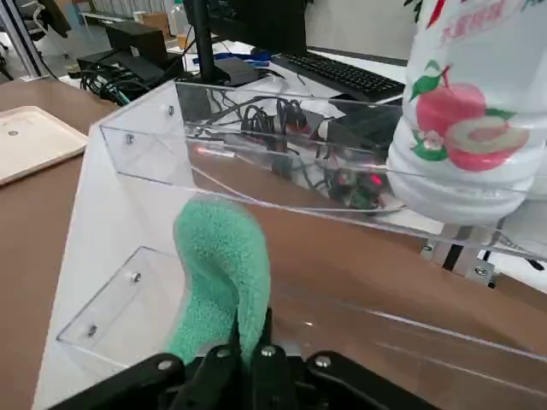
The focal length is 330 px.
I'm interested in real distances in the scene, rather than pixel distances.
* **est. distance the point at <140, 84> to the point at <97, 270>:** 68.2 cm
* **farther target (the point at <402, 136>, the point at <208, 62>):** the point at <208, 62>
* **the point at <342, 341> depth:** 30.8 cm
* **3D dist the point at <342, 341> to the point at <107, 301>:** 20.7 cm
* **less depth (the point at <97, 270> vs the point at <140, 84>):** the point at <97, 270>
* **distance from camera to the point at <93, 247>:** 19.3 cm
